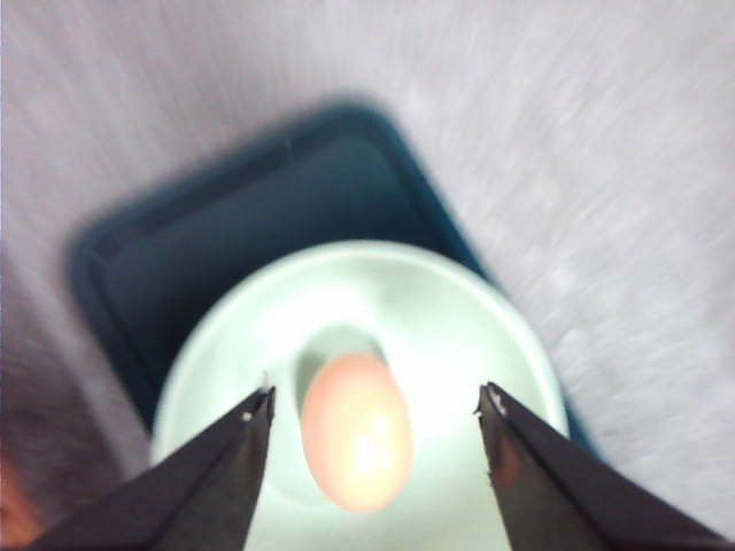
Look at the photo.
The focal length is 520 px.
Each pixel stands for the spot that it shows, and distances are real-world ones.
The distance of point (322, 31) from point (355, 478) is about 8.8 inches.
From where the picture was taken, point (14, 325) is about 9.0 inches away.
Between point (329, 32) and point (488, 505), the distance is 9.5 inches.
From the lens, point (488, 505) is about 8.0 inches away.
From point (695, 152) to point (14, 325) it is 13.8 inches.
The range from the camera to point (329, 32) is 11.0 inches.
